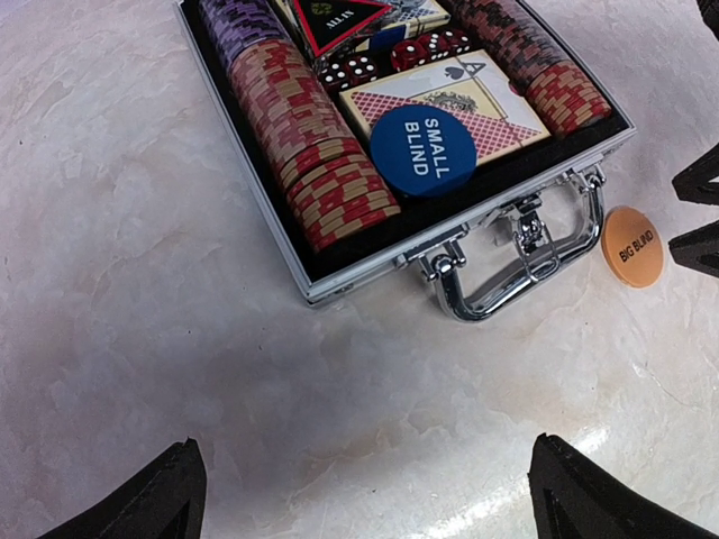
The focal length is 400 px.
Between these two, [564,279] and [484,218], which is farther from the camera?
[564,279]

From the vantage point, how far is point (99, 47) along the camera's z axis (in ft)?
0.708

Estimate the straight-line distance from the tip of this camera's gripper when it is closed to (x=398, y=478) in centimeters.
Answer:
7.8

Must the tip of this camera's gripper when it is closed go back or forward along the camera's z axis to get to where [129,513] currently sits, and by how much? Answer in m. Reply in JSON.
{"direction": "back", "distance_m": 0.036}

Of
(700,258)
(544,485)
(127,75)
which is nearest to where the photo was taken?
(544,485)

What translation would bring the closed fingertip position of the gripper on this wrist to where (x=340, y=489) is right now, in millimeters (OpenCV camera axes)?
(-10, 45, 62)

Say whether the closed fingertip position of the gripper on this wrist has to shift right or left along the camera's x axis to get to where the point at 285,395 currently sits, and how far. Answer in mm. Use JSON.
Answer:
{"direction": "left", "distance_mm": 34}

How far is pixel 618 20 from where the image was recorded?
0.260 metres

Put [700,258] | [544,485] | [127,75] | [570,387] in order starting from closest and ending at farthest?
1. [544,485]
2. [700,258]
3. [570,387]
4. [127,75]

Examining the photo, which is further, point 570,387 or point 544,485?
point 570,387

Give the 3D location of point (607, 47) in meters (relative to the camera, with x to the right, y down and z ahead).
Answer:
(0.201, -0.182, 0.244)

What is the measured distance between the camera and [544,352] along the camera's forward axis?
0.580ft

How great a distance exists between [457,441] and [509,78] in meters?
0.191

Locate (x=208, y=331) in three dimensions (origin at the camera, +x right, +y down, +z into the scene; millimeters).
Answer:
(-69, 28, 171)

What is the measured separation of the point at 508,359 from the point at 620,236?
0.103 m

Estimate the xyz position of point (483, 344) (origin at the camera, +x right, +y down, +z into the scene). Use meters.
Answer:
(0.057, 0.034, 0.176)

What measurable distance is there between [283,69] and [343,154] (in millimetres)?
53

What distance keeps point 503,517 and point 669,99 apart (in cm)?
32.9

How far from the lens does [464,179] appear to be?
16.8 cm

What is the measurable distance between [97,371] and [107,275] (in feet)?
0.159

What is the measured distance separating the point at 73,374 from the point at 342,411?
0.137 meters

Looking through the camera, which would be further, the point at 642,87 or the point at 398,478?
the point at 642,87

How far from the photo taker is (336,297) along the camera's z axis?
0.561 feet

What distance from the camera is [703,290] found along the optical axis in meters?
0.192

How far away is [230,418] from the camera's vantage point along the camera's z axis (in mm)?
161

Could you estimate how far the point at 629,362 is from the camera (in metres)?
0.177

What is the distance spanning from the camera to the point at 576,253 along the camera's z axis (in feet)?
0.590
